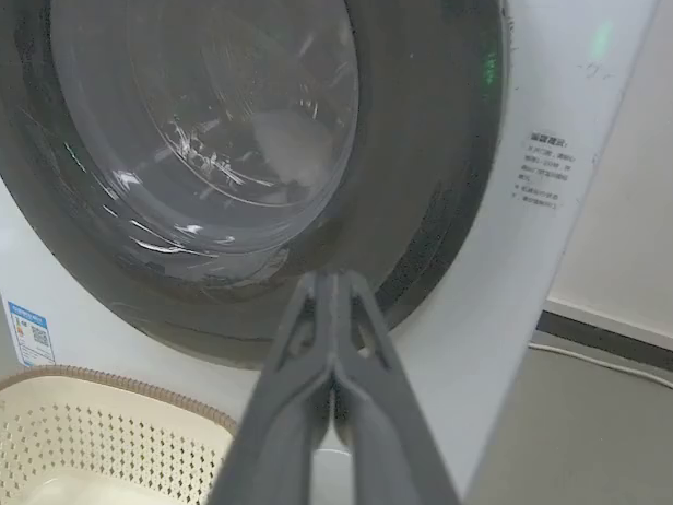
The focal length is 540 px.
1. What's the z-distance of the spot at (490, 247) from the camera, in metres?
0.413 m.
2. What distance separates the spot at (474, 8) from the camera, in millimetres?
313 mm.
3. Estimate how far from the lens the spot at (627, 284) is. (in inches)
36.3 in.
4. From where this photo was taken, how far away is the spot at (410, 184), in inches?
14.5 in.
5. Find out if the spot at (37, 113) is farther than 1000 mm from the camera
No.
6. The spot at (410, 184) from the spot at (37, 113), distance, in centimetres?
38.0 cm.
